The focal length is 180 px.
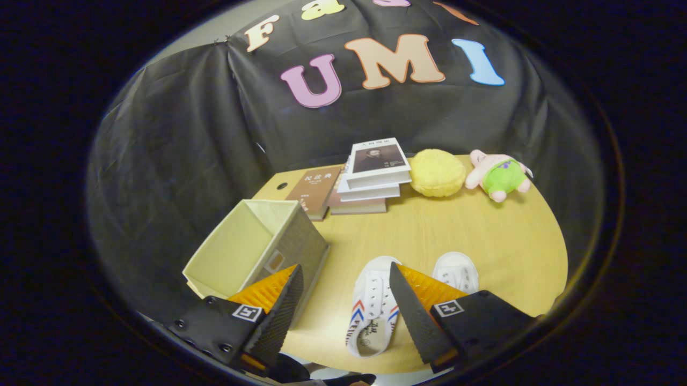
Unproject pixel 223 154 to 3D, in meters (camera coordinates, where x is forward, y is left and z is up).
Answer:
(0.739, 0.656, 0.275)

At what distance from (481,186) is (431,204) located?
17.3 centimetres

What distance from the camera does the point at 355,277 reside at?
0.342 m

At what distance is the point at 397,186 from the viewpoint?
44.1 cm

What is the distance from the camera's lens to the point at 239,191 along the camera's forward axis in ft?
2.799

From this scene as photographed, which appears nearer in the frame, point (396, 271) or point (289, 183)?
point (396, 271)

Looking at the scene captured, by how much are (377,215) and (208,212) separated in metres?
0.793

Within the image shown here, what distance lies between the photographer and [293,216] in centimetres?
30.2

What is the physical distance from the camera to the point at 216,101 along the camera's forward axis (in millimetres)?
600

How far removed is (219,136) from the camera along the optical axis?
27.27 inches

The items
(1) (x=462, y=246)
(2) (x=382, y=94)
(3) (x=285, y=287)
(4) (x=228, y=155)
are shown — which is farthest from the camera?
(4) (x=228, y=155)

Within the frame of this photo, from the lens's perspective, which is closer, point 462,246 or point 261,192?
point 462,246

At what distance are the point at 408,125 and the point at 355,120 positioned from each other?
0.250m

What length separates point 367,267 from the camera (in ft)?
1.041

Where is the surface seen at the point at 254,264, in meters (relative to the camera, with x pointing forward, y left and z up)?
(0.394, 0.247, -0.198)

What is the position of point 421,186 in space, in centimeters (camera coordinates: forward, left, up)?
(44.9, -20.0, 4.0)

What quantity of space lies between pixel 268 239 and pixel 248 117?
2.761 ft

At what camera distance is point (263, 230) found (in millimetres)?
447

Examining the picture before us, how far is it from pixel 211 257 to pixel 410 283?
0.397 meters

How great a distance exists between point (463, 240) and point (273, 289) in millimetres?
394

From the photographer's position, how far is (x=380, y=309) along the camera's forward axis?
0.231 m

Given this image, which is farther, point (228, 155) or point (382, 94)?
point (228, 155)

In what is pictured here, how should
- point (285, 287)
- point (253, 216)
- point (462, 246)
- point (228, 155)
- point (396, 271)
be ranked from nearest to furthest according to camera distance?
point (285, 287) → point (396, 271) → point (462, 246) → point (253, 216) → point (228, 155)
